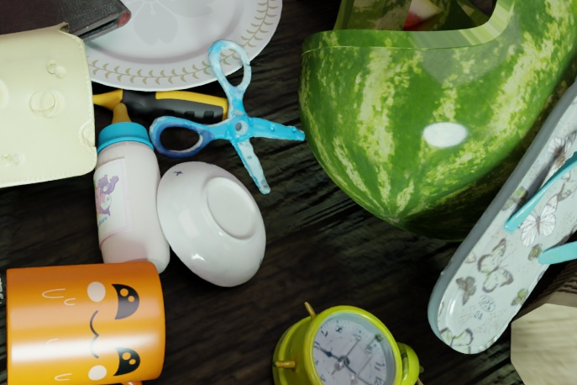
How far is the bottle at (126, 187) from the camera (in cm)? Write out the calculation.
Edges: (118, 103), (137, 261)
Physical span across the line of sight ≈ 12.2 cm
Span in pixels = √((137 - 118)² + (261 - 103)²) = 159 px
Focal length ≈ 770 px
Distance from the camera = focal length × physical span / span in pixels = 770 × 12.2 / 159 = 59.1 cm
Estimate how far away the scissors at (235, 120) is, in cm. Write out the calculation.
Edges: (242, 47), (161, 154)
Physical span across the line of sight ≈ 11.2 cm
Span in pixels = √((242 - 161)² + (154 - 47)²) = 134 px
Distance from the camera = focal length × physical span / span in pixels = 770 × 11.2 / 134 = 64.4 cm
